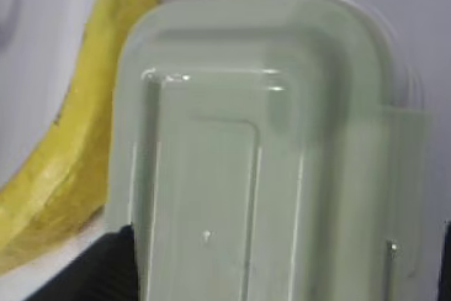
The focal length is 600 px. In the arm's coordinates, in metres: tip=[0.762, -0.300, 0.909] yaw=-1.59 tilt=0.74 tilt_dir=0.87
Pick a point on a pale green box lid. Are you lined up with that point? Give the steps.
Pale green box lid: at (265, 154)
Where the gripper would land if lowered straight down: (363, 245)
Gap right in the picture ~ -0.027 m
Gap up in the picture ~ 0.022 m
Picture right, in the arm's axes = (cos(yaw), sin(yaw)) = (cos(-1.59), sin(-1.59)) = (-0.019, -1.000)
Picture up, in the arm's axes = (-sin(yaw), cos(yaw)) = (1.000, -0.019)
Move = gap right * picture right + gap up * picture up = -0.027 * (-0.019, -1.000) + 0.022 * (1.000, -0.019) = (0.023, 0.027) m
Goal = tip + move = (0.762, -0.300) + (0.023, 0.027) = (0.785, -0.273) m
Distance to move = sqrt(0.023**2 + 0.027**2) = 0.035 m
Lined up (within 0.02 m)? 0.035 >= 0.02, so no
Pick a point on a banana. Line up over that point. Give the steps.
Banana: at (57, 189)
Where the gripper would land if lowered straight down: (363, 245)
Gap right in the picture ~ -0.156 m
Gap up in the picture ~ 0.007 m
Picture right, in the arm's axes = (cos(yaw), sin(yaw)) = (cos(-1.59), sin(-1.59)) = (-0.019, -1.000)
Picture up, in the arm's axes = (-sin(yaw), cos(yaw)) = (1.000, -0.019)
Move = gap right * picture right + gap up * picture up = -0.156 * (-0.019, -1.000) + 0.007 * (1.000, -0.019) = (0.010, 0.156) m
Goal = tip + move = (0.762, -0.300) + (0.010, 0.156) = (0.772, -0.144) m
Distance to move = sqrt(0.010**2 + 0.156**2) = 0.156 m
Lined up to begin with (within 0.02 m)? 0.156 >= 0.02, so no
